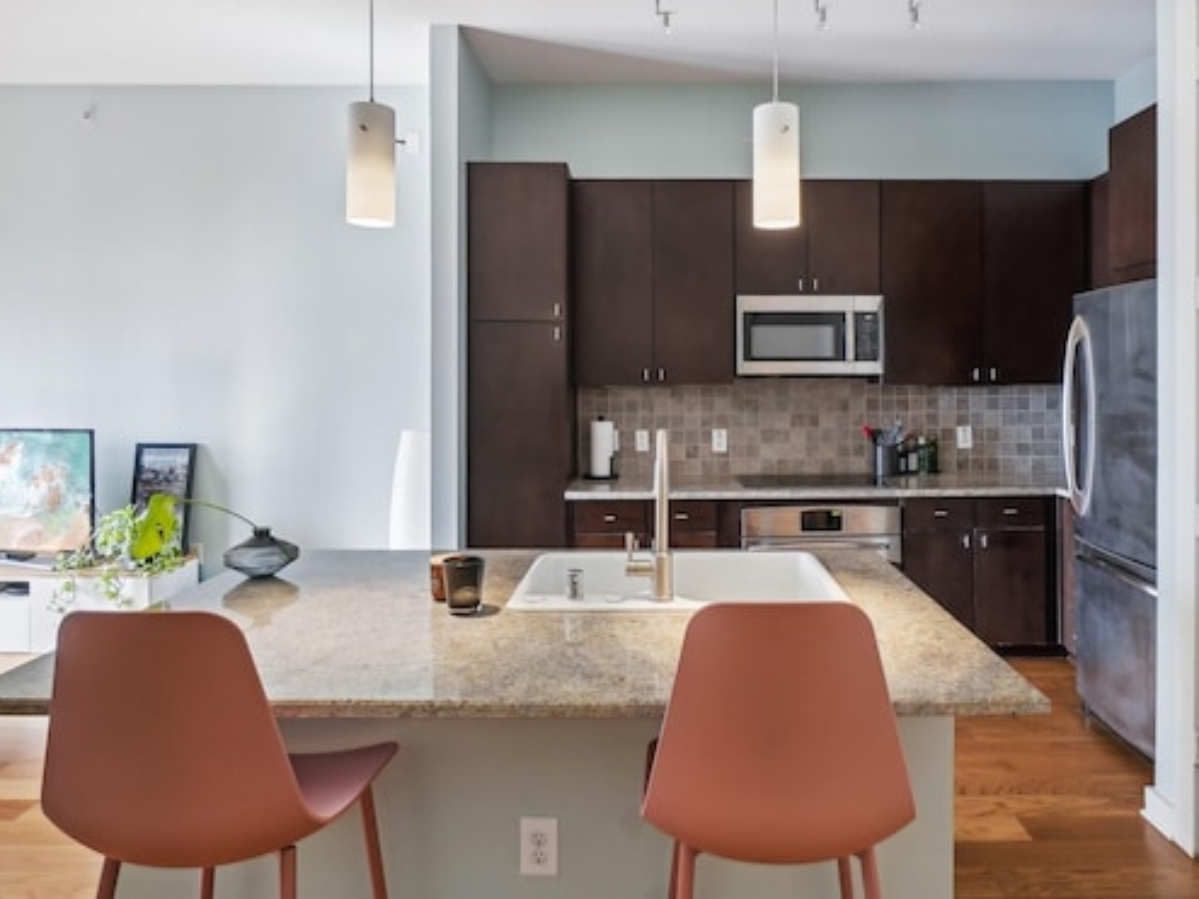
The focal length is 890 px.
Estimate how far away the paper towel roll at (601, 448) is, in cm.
436.7
